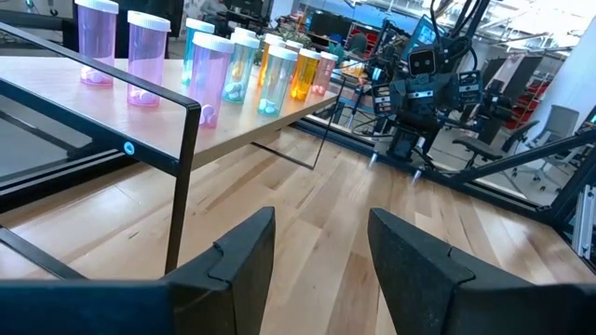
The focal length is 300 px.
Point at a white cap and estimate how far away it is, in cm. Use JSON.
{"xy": [143, 20], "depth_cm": 19.5}
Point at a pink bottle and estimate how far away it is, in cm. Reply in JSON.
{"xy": [98, 46], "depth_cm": 22.2}
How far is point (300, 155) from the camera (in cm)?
61.7
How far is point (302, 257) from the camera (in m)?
0.346
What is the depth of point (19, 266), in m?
0.240
